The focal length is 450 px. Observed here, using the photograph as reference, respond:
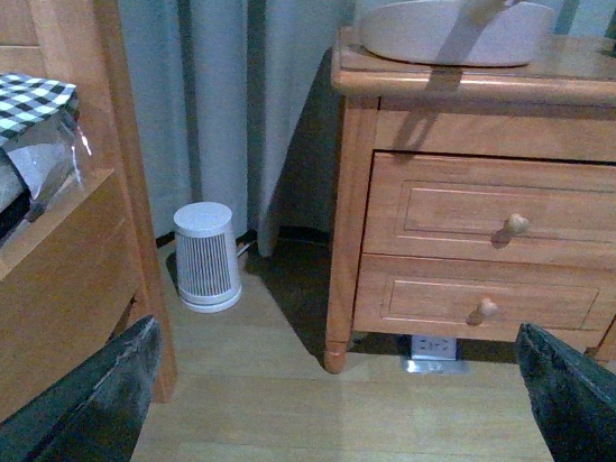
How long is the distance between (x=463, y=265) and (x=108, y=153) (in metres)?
0.484

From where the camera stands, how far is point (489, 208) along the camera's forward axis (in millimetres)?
586

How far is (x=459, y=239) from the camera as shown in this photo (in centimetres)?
61.3

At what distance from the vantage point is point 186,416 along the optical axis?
2.289 ft

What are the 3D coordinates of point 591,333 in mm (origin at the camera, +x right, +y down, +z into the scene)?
(439, 159, 693)

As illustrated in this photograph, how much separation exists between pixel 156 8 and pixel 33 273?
0.640 meters

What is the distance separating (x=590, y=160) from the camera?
551mm

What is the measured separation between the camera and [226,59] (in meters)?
0.832

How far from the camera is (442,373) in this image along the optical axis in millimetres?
782

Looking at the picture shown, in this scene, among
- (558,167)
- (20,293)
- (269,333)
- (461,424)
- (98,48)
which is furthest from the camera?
(269,333)

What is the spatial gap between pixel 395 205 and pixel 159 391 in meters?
0.463

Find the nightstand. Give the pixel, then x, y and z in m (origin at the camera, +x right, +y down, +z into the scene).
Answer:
[500, 224], at (0.255, -0.008, 0.597)

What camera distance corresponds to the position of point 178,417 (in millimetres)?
695

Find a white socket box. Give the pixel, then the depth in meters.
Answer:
(432, 348), 0.831 meters

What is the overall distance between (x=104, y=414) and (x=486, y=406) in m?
0.769

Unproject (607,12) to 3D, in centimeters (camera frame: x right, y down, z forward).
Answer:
(50.6, -36.9, 77.1)

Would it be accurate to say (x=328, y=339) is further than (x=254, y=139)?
No

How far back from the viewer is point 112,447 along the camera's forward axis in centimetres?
8.1

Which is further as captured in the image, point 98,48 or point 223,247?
point 223,247
